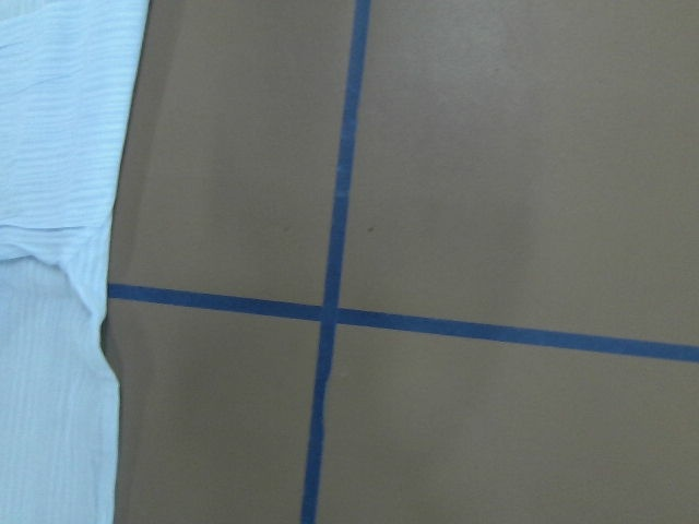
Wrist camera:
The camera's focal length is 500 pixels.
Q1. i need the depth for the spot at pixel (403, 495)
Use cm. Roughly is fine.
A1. 31 centimeters

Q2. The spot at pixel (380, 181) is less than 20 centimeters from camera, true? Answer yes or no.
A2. no

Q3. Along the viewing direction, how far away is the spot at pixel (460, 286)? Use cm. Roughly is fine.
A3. 32 centimeters

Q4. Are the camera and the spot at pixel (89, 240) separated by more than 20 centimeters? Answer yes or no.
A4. yes

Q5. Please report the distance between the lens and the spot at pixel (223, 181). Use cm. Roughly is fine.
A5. 33 centimeters

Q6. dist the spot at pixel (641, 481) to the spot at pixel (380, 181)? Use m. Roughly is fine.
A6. 0.24 meters

